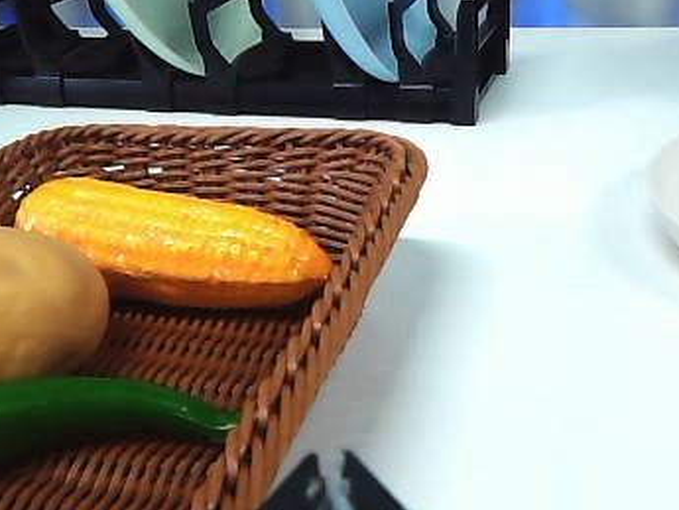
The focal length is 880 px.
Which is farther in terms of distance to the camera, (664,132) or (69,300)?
(664,132)

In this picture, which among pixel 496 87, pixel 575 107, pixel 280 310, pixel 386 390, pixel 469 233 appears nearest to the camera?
pixel 386 390

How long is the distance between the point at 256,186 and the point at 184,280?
7.4 centimetres

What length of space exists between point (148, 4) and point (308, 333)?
1.389 feet

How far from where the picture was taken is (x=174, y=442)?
0.938 feet

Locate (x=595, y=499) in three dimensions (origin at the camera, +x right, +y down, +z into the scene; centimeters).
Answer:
(7.9, 7.6, 27.2)

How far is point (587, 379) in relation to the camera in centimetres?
32.7

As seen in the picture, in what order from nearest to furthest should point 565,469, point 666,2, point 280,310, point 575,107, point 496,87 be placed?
1. point 565,469
2. point 280,310
3. point 575,107
4. point 496,87
5. point 666,2

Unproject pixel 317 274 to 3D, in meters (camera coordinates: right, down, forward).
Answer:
(-0.008, 0.008, 0.340)

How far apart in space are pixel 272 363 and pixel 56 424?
84 mm

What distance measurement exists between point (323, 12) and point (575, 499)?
0.352 meters

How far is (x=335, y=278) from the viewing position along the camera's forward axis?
0.285 meters

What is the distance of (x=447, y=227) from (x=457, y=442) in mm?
166

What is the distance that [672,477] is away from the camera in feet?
0.911

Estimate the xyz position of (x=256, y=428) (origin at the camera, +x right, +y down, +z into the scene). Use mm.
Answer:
(-21, 44, 222)

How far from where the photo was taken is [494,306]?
1.237ft

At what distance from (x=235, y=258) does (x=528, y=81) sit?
37.3 cm

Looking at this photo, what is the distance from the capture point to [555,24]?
30.69 inches

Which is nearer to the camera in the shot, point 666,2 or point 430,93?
point 430,93

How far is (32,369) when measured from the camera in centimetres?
28.9

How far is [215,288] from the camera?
0.337 meters

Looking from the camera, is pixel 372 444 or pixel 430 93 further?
pixel 430 93

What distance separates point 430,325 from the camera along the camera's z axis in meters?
0.366
